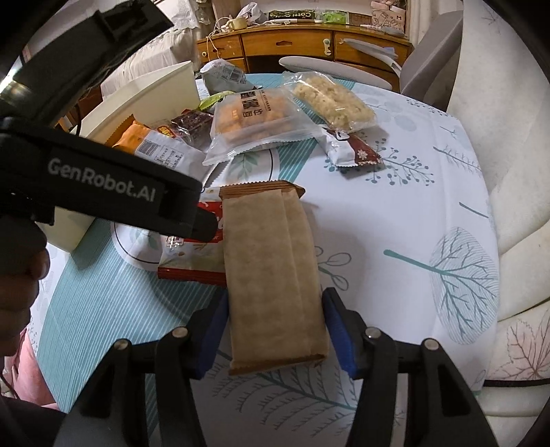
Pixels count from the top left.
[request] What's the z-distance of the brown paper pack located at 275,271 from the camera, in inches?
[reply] 4.8 inches
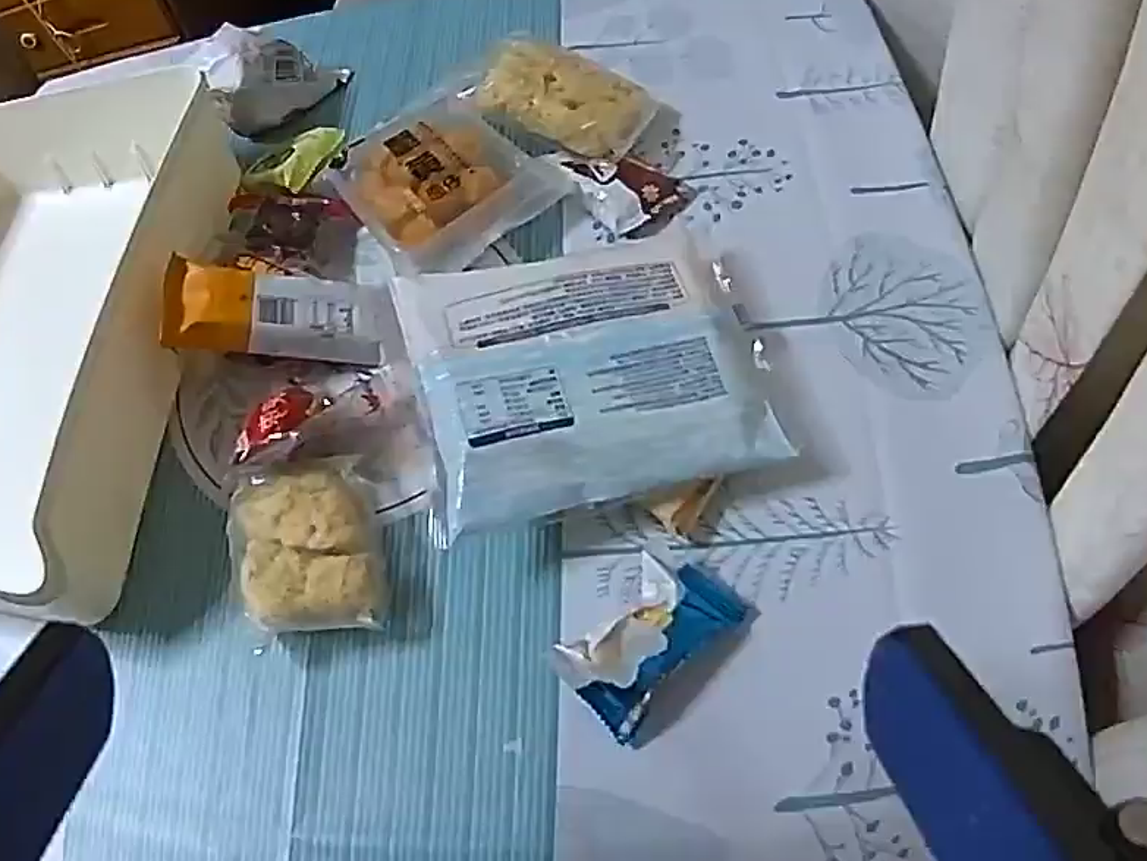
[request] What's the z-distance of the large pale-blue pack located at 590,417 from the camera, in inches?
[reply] 14.5 inches
